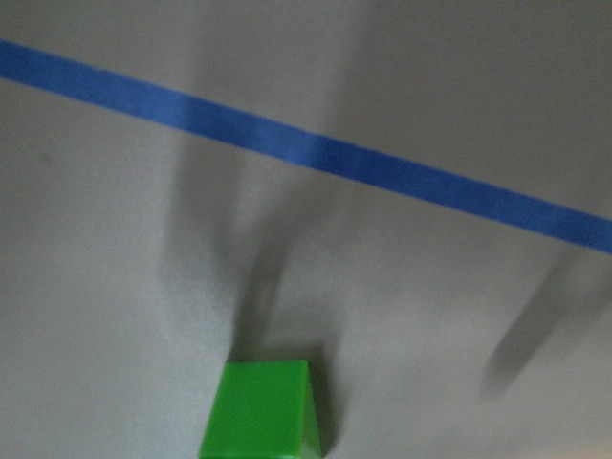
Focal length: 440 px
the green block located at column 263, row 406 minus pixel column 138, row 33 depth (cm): 3
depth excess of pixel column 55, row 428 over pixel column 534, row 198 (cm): 6
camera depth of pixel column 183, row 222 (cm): 13
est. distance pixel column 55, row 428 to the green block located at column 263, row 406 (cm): 11
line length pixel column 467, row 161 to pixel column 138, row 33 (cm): 9
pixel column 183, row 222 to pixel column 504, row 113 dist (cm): 9
